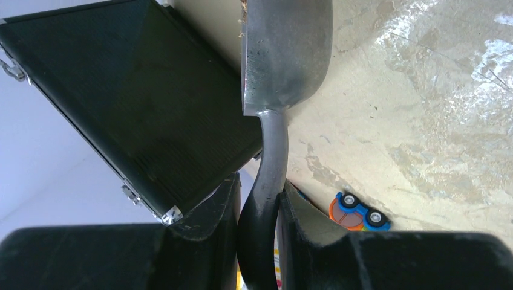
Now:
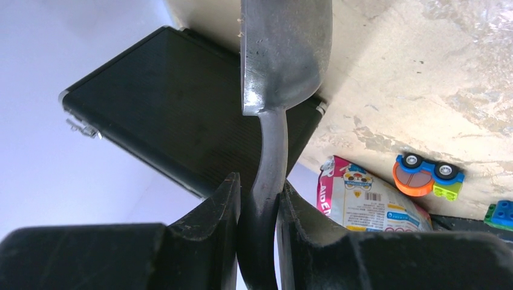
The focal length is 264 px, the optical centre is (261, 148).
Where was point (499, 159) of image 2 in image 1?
[421, 219]
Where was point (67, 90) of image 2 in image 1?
[4, 20]
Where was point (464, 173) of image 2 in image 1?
[391, 224]
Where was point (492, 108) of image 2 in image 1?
[424, 169]
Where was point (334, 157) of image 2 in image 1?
hidden
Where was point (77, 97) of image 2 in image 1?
[14, 31]
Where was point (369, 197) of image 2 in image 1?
hidden
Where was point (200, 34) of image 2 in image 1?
[182, 16]
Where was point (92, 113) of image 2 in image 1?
[27, 54]
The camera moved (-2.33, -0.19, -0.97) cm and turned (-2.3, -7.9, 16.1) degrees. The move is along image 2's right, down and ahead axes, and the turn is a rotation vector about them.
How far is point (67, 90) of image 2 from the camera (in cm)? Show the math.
Same point in image 1: (4, 20)
Lens distortion: small
Corrected for the turn = (4, 20) rotated by (2.3, 7.9, -16.1) degrees = (41, 87)
Parallax in x = 41 − 67 = -26 px
Pixels from centre = 41 − 261 = -220 px
Depth = (focal length × move right − pixels from centre × move ahead) ÷ parallax = (264 × (-2.33) − (-220) × (-0.97)) ÷ (-26) = (-615.12 − 213.4) ÷ (-26) = -828.52 ÷ (-26) = 31.9 cm
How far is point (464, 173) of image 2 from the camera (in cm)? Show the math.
Same point in image 1: (391, 224)
Lens distortion: small
Corrected for the turn = (391, 224) rotated by (2.3, 7.9, -16.1) degrees = (455, 172)
Parallax in x = 455 − 464 = -9 px, too small to triangulate
Depth ≈ 38.9 cm
